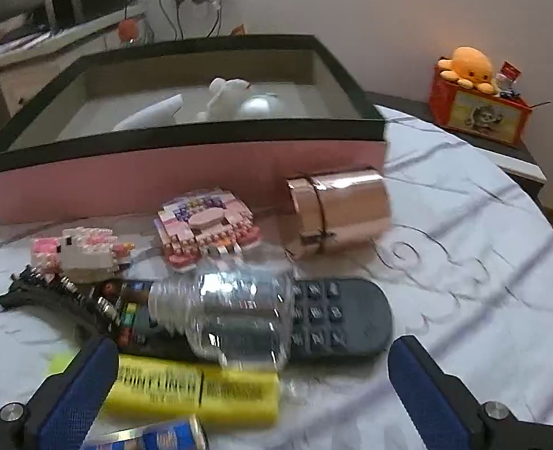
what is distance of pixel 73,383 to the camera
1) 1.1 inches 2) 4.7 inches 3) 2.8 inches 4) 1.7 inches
3)
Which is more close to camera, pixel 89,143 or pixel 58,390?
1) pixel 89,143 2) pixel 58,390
2)
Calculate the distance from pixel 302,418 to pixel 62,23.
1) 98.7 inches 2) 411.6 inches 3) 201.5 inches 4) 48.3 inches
4)
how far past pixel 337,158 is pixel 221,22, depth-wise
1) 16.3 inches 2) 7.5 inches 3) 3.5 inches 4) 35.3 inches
4)
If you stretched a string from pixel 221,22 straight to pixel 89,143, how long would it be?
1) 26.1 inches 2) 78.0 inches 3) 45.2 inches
3)
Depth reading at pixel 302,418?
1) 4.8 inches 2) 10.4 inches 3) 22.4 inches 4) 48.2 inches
1)
